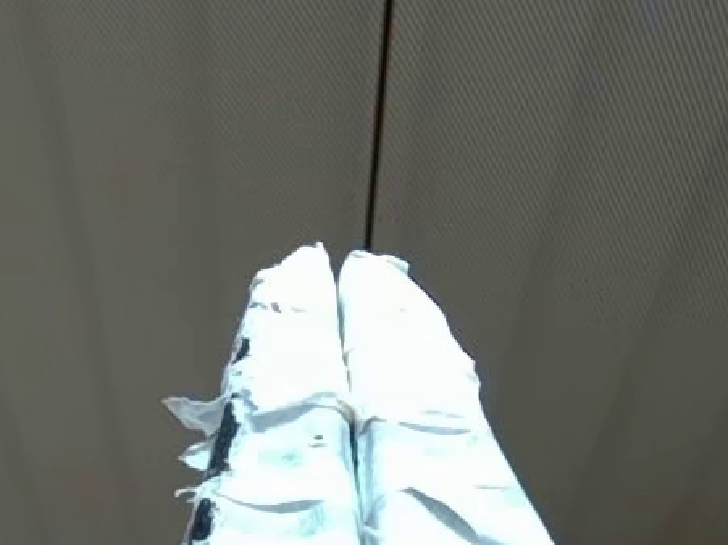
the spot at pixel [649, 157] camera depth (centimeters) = 33.3
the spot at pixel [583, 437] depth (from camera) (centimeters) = 43.8
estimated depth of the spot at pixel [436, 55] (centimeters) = 30.4
